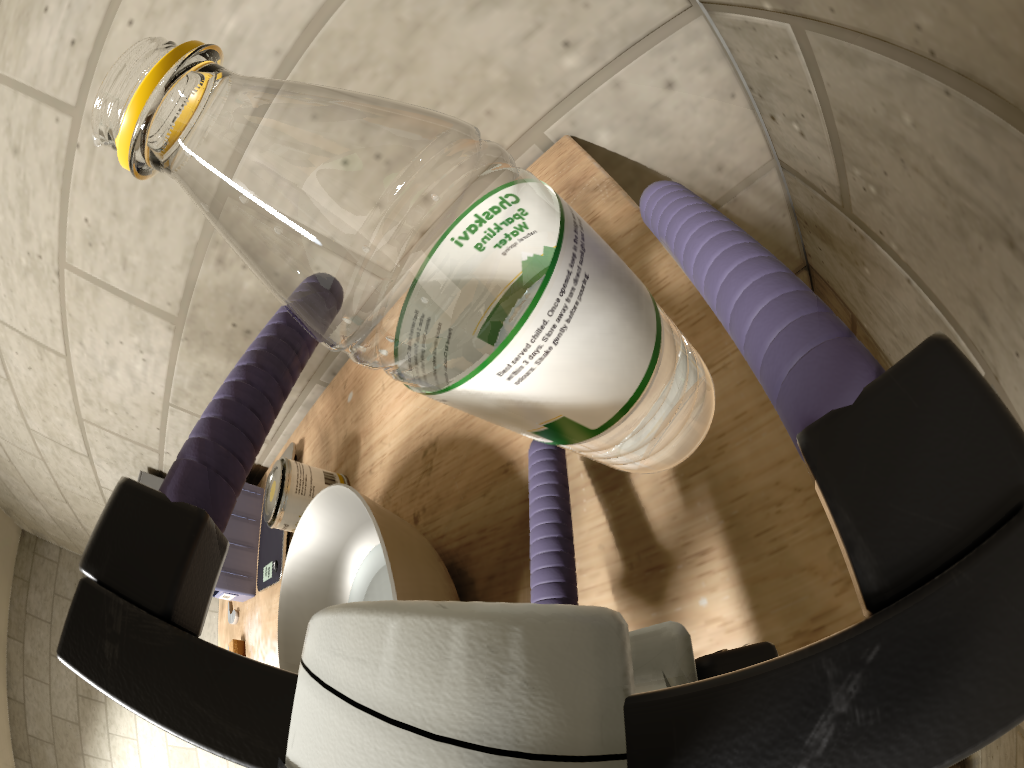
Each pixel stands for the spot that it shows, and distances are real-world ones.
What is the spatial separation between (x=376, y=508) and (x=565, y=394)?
0.462ft

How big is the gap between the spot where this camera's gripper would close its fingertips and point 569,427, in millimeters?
50

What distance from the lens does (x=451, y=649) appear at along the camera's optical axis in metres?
0.034

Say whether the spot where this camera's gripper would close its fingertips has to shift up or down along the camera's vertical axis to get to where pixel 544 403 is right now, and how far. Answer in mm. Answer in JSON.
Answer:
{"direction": "down", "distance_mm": 27}

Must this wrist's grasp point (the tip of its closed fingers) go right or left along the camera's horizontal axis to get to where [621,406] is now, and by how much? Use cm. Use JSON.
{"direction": "right", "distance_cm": 3.2}

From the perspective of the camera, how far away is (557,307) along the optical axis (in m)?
0.079

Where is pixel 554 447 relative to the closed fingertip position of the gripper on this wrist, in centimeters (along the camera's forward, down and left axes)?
(2.9, 5.0, -2.0)

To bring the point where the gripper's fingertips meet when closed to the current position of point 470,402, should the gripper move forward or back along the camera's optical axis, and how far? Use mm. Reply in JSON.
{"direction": "back", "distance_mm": 46}

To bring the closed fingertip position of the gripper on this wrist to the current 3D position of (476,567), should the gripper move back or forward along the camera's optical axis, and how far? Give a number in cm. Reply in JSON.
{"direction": "forward", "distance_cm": 7.2}

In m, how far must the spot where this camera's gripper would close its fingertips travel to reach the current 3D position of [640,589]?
0.121

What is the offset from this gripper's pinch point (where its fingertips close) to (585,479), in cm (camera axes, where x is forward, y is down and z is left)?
(4.5, 6.9, -3.7)

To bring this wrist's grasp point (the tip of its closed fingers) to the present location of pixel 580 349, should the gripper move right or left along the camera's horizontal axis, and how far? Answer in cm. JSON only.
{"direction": "right", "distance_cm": 1.7}

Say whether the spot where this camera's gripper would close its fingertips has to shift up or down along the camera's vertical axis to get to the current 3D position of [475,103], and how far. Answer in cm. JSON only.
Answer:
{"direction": "up", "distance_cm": 23.1}

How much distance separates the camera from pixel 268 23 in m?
0.184

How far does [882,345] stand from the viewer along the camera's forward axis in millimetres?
366

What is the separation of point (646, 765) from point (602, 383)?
8.2 centimetres

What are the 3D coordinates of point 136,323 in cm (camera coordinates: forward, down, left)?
(37.3, -8.6, 53.3)

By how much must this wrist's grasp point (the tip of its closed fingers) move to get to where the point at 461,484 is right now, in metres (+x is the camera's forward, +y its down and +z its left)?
(0.108, 0.087, 0.031)

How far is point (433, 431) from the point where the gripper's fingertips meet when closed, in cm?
17.4

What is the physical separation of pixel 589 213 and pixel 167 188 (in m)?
0.427
